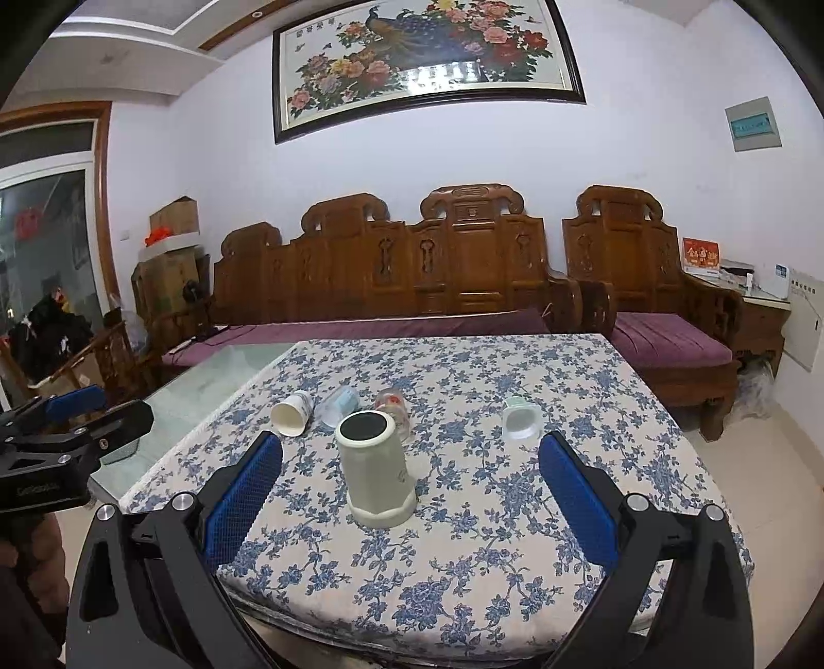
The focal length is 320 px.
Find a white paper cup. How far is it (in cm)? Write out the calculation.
Location: (290, 414)
Edges: (285, 399), (304, 430)
Size in the image = √((304 − 285)² + (430 − 399)²) = 36 px
Actual size ≈ 6.5 cm
Depth = focal length × actual size ÷ size in the image = 320 × 6.5 ÷ 36 = 57.8 cm
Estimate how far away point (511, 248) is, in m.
1.45
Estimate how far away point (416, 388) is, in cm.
67.9
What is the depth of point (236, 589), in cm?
25.0
